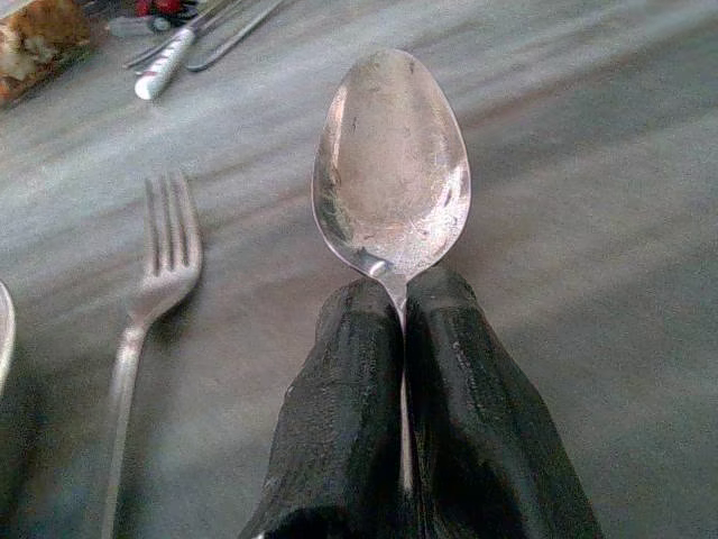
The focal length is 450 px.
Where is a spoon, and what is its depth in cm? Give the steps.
Pixel: (390, 168)
Edges: (343, 260), (439, 87)
Apparent span = sqrt((439 - 343)^2 + (260 - 87)^2) = 198 px
Physical span: about 5.1 cm
Distance = focal length * physical span / apparent span = 450 * 5.1 / 198 = 11.6 cm
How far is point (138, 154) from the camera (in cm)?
22.5
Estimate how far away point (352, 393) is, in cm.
6.1
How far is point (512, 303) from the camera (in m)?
0.10
